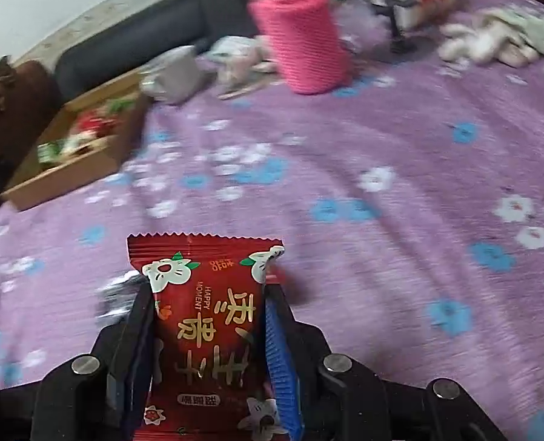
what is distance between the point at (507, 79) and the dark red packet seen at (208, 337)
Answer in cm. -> approximately 32.2 cm
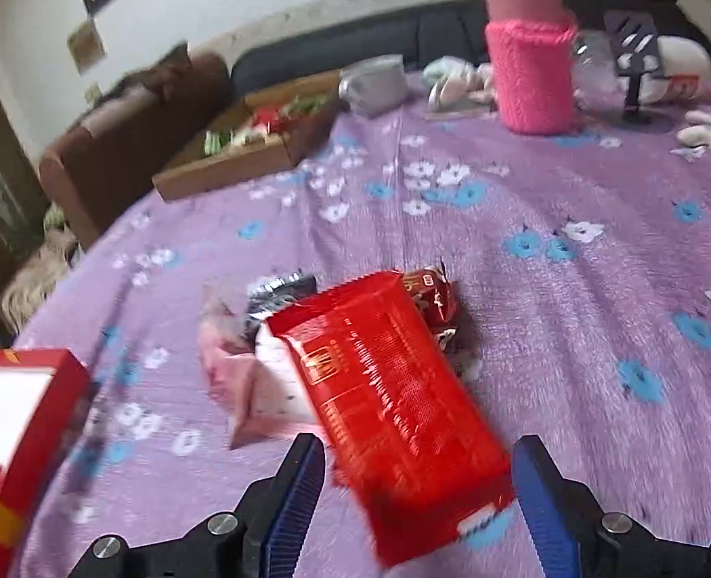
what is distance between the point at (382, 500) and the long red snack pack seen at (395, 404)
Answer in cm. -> approximately 3.4 cm
